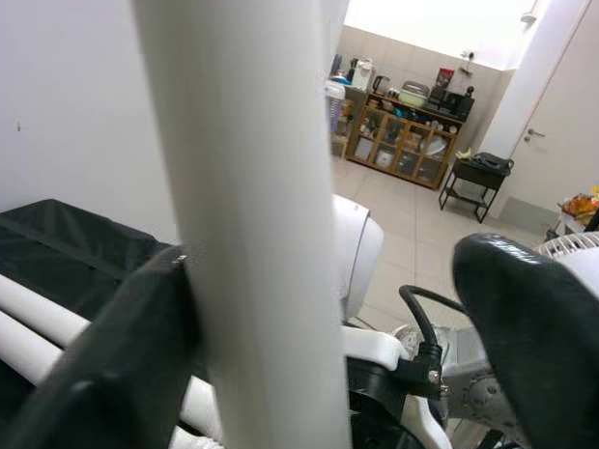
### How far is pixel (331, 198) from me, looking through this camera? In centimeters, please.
That's 7.2 centimeters.

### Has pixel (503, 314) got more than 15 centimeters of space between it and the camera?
No.

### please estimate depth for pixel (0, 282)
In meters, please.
I'd estimate 0.429 meters.

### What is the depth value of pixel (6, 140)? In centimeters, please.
Roughly 54.7 centimeters.

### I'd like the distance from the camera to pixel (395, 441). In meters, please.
It's 0.161 meters away.

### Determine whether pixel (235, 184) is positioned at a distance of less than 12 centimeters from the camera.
Yes.

